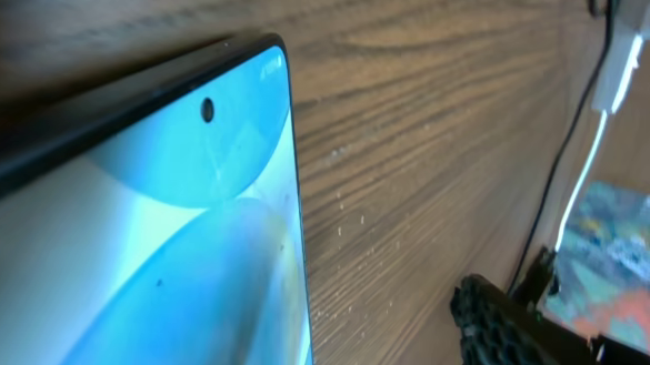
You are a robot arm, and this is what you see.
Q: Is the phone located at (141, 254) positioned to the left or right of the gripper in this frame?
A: Left.
